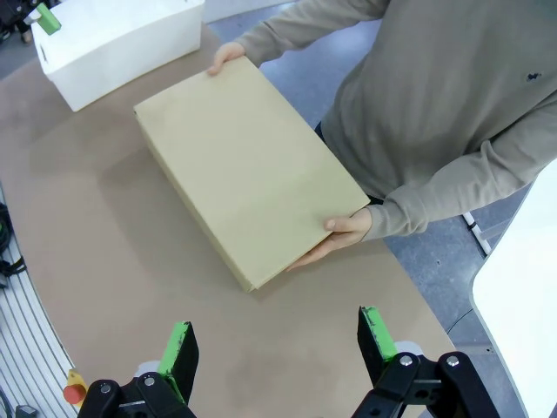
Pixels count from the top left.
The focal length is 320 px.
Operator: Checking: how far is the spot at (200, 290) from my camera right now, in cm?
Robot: Around 50.5 cm
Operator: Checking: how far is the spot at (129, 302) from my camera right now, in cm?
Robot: Around 47.7 cm
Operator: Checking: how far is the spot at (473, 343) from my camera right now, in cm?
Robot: Around 77.4 cm
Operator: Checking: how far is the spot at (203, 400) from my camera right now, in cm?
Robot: Around 44.7 cm
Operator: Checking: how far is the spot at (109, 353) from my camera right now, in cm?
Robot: Around 44.4 cm
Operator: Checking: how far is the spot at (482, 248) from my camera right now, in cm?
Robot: Around 163.1 cm
